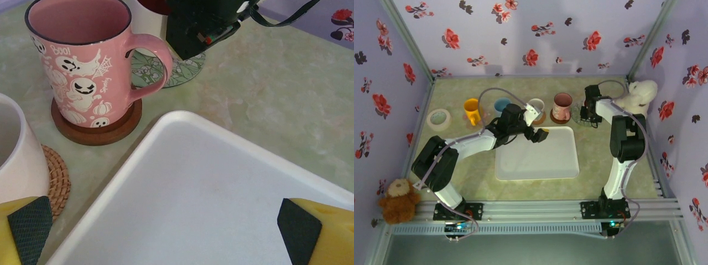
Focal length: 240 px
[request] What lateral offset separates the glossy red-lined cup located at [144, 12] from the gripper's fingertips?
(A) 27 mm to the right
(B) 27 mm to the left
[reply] (B)
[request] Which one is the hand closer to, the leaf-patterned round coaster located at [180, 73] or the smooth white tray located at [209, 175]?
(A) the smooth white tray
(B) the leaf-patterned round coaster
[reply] (A)
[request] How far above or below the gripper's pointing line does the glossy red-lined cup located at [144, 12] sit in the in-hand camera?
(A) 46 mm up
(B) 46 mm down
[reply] (A)
